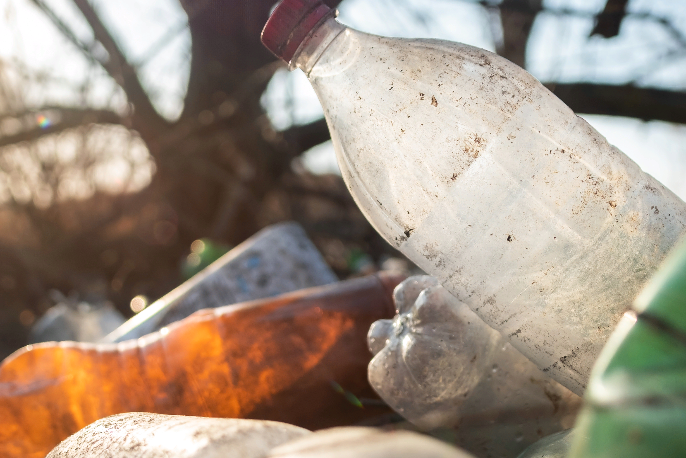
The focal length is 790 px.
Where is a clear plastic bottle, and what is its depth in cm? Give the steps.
Location: (487, 182)
Opposite edges: (278, 5), (628, 303)
Size in pixels = sqrt((628 - 278)**2 + (303 - 5)**2) = 460 px
True size ~ 21.2 cm
Distance = focal length * true size / size in pixels = 790 * 21.2 / 460 = 36.4 cm
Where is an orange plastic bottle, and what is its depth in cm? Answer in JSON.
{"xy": [171, 378], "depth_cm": 45.2}
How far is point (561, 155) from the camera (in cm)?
36.5
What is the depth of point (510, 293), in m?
0.353
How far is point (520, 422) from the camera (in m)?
0.407
